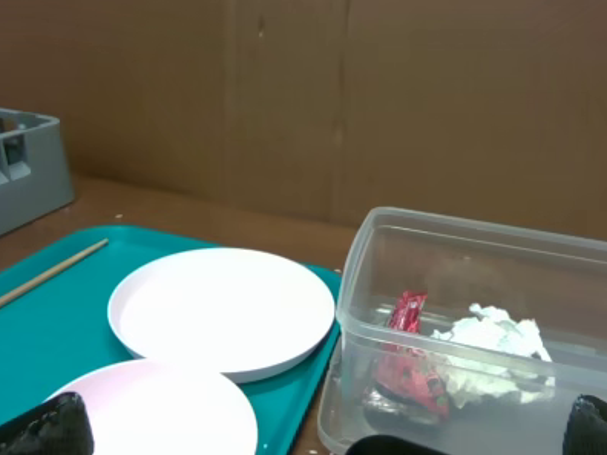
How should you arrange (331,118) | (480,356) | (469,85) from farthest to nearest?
1. (331,118)
2. (469,85)
3. (480,356)

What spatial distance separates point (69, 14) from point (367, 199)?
452 millimetres

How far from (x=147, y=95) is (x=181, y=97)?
5.1 centimetres

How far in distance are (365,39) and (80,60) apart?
15.29 inches

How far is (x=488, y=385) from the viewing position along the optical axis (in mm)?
259

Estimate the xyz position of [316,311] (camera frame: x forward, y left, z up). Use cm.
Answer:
(42.4, -1.2, -7.2)

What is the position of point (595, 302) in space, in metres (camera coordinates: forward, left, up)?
(0.406, -0.247, -0.064)

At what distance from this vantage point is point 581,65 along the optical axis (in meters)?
0.494

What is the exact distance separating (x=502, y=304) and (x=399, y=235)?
0.111 m

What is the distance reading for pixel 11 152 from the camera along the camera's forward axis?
56.6 centimetres

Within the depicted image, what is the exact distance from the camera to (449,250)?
0.419 meters

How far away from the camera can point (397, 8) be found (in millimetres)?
531

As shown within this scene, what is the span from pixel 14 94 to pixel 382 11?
545mm

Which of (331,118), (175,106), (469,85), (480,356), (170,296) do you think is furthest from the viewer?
(175,106)

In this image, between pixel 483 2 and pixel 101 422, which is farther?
pixel 483 2

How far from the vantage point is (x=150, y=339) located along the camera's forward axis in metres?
0.390

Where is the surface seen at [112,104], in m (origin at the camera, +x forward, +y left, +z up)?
(0.689, 0.258, 0.166)

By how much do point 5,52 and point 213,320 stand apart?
556 millimetres

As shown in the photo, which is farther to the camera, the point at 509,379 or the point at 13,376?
the point at 13,376

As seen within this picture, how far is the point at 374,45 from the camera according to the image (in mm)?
553

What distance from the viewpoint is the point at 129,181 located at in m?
0.728

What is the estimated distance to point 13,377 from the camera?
35.3 cm

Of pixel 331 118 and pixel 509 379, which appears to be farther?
pixel 331 118
